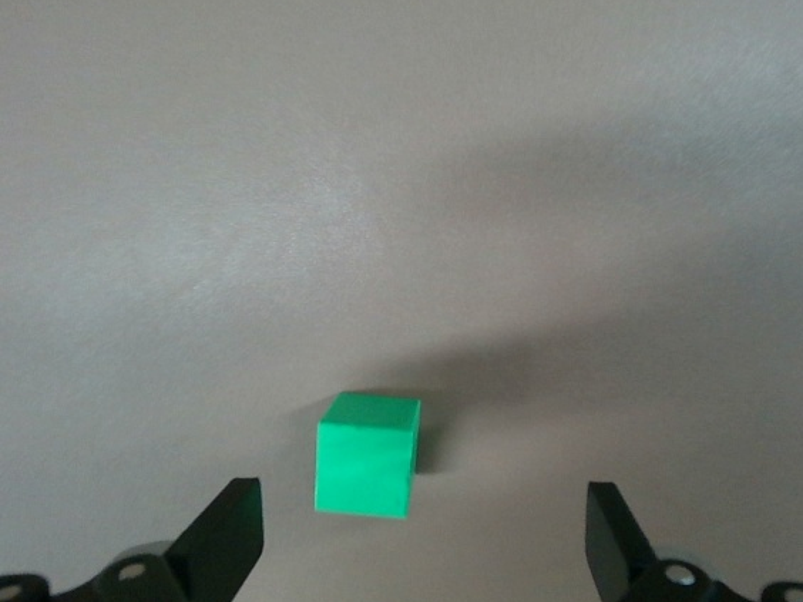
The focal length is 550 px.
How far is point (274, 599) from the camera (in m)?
0.250
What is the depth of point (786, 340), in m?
0.224
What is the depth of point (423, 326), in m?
0.228
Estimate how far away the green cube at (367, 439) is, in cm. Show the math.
Actual span ≈ 4.6 cm
Endpoints: (361, 513), (371, 395)
Span in the image = √((371 − 361)² + (513 − 395)²) = 118 px
Depth = focal length × actual span / span in the image = 550 × 4.6 / 118 = 21.4 cm
